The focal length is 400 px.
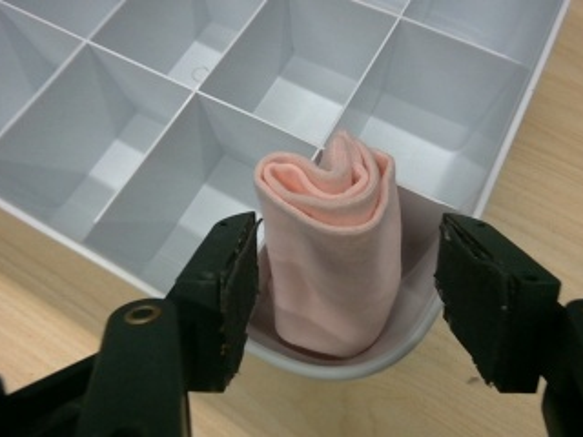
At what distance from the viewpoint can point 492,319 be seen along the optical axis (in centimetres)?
7.0

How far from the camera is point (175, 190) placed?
7.88 inches

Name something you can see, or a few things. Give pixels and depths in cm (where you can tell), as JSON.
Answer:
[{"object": "rolled pink cloth", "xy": [330, 246]}, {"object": "white divided tray", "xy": [438, 117], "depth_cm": 21.8}]

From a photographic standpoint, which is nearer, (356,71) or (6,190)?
(6,190)

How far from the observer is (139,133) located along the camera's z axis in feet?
0.770

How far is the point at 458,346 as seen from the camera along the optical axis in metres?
0.183

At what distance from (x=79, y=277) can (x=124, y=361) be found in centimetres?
17.4

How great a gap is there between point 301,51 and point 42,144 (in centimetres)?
14.8

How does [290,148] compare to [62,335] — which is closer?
[290,148]

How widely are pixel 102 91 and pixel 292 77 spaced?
0.105 m

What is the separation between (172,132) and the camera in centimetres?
17.7

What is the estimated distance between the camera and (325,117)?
0.231 meters

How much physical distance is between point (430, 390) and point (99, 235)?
0.160 m

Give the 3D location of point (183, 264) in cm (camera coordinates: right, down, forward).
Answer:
(-5.5, 2.4, 20.6)

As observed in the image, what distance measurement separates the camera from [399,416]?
0.573ft

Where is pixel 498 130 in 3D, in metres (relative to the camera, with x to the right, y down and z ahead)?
(0.086, -0.037, 0.159)

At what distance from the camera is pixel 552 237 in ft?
0.651
